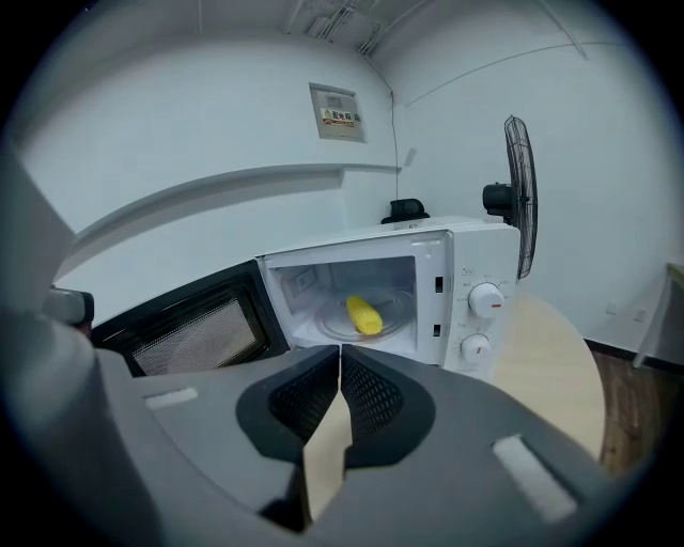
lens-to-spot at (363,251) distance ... 230 mm
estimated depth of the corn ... 305 mm
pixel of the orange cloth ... no orange cloth in this image
